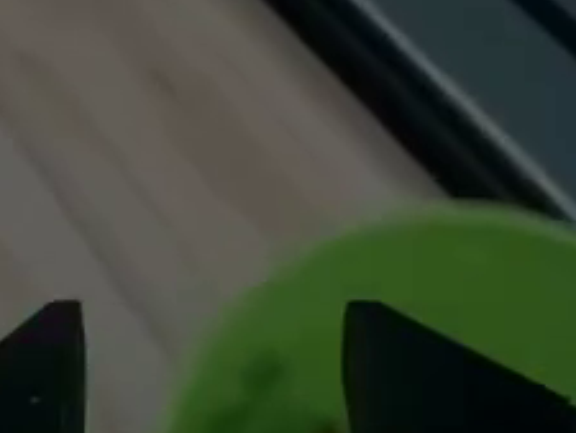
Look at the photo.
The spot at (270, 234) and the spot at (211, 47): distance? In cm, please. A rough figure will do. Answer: 9 cm
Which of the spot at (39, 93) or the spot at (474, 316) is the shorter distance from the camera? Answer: The spot at (474, 316)
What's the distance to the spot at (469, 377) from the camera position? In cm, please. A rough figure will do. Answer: 9 cm
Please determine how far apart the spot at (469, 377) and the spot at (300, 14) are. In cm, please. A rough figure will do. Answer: 30 cm
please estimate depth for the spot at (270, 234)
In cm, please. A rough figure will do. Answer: 32 cm
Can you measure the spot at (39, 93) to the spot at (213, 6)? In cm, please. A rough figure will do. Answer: 9 cm
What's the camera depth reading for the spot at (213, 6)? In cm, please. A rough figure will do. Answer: 36 cm
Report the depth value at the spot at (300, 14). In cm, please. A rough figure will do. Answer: 36 cm
